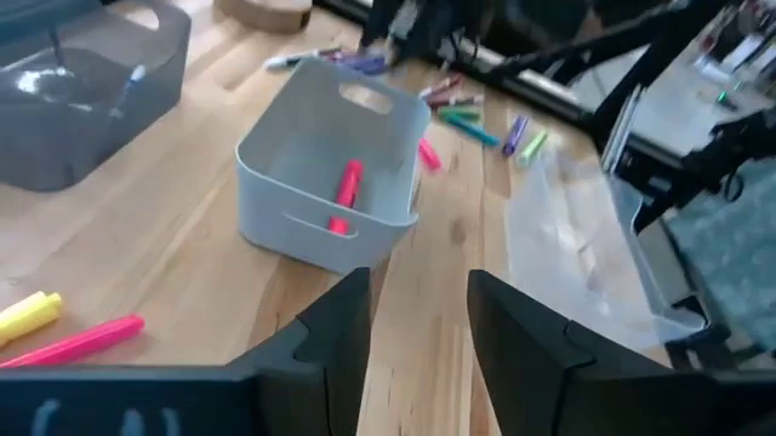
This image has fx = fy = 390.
The yellow highlighter lies roughly 9.6 inches from the fingertips.
In the pointing direction, the distance still to close between the jaws and the pink marker at 109,333 is 3.9 inches.
For the fingertips to be even with the grey bin at 317,131, the arm must advance 13.7 inches.
Aligning the claw with the grey bin at 317,131 in the end effector's frame takes 3.7 inches left and 0.1 inches up.
For a straight-on approach to the pink marker at 109,333, shift the end effector 7.0 inches left and 3.4 inches down.
